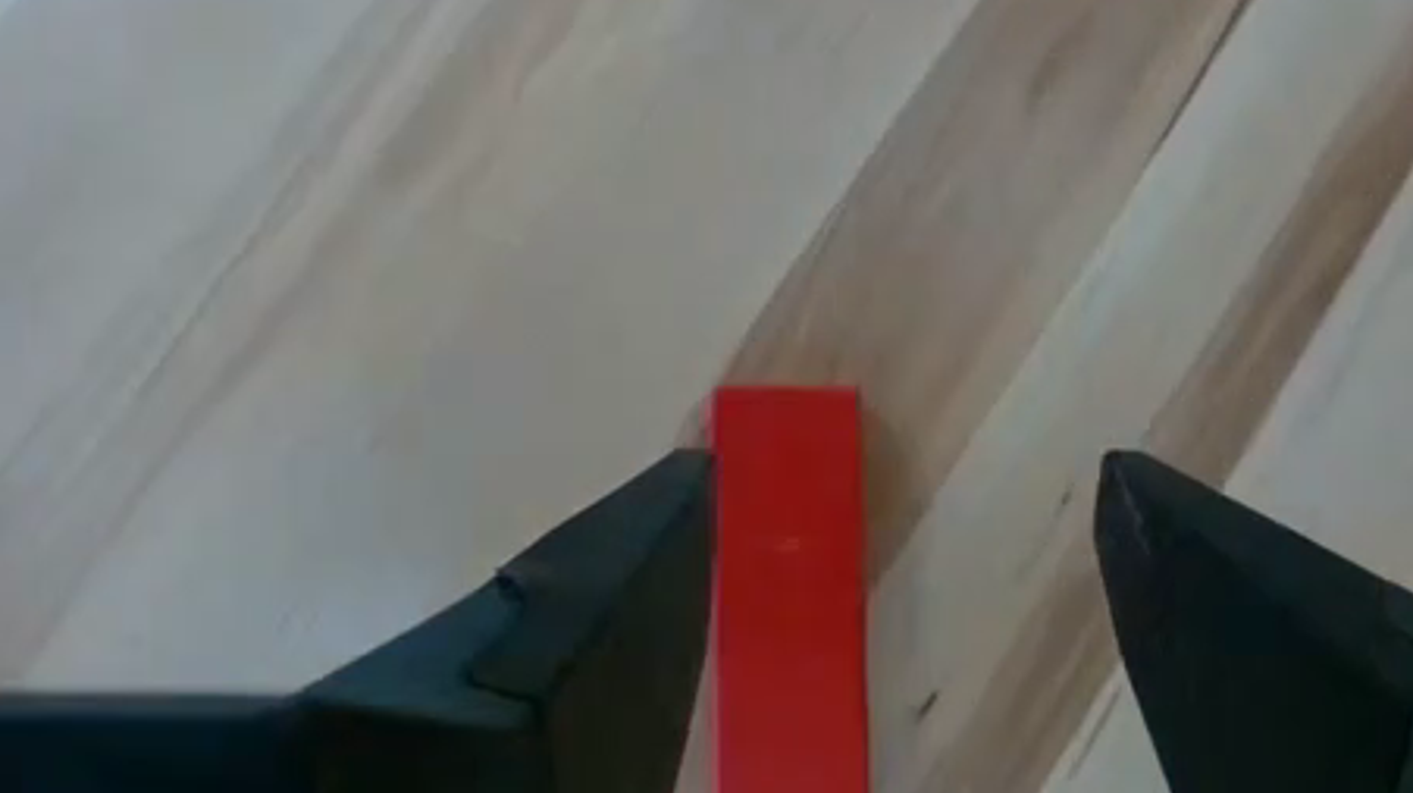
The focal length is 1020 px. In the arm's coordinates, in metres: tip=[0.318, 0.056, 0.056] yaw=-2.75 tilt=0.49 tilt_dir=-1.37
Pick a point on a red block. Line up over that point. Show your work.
Red block: pixel (784, 615)
Going straight down, the gripper lands at: (858, 490)
Gap right in the image ≈ -0.012 m
Gap up in the image ≈ -0.020 m
Image right, in the arm's axes = (cos(yaw), sin(yaw)) = (cos(-2.75), sin(-2.75)) = (-0.924, -0.382)
Image up, in the arm's axes = (-sin(yaw), cos(yaw)) = (0.382, -0.924)
Move = gap right × image right + gap up × image up = -0.012 × (-0.924, -0.382) + (-0.020) × (0.382, -0.924) = (0.003, 0.023) m
Goal = tip + move = (0.318, 0.056) + (0.003, 0.023) = (0.321, 0.079) m
Distance to move = √(0.003² + 0.023²) = 0.023 m
Already lined up (within 0.02 m)? 0.023 ≥ 0.02, so no
